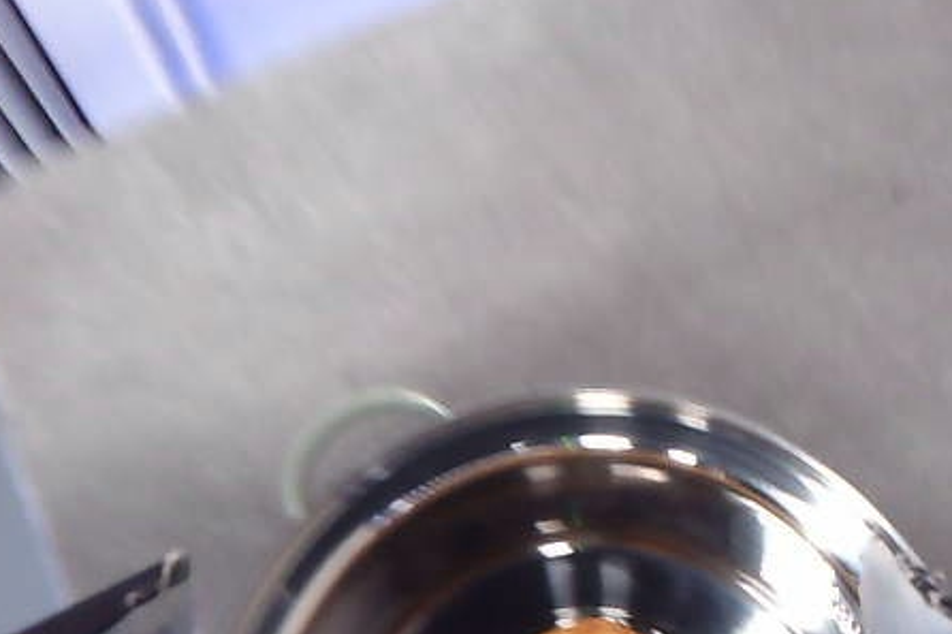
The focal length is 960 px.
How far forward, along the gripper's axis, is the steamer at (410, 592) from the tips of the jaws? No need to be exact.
Still 20 cm.

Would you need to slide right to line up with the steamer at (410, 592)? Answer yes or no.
no

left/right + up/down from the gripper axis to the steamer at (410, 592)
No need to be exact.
Move the gripper 5 cm to the left and 13 cm down.

